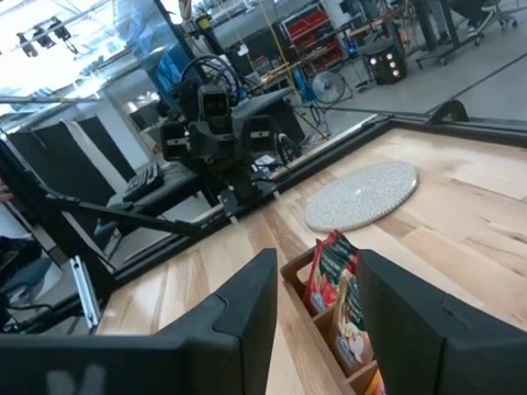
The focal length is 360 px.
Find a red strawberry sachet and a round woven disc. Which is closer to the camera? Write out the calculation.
Red strawberry sachet: pixel (334, 251), depth ≈ 36.0 cm
Round woven disc: pixel (368, 192), depth ≈ 57.8 cm
Compare the depths: 36.0 < 57.8
Closer to the camera: red strawberry sachet
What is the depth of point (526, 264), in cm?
32.2
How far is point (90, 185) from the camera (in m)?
4.09
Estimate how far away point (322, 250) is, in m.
0.37
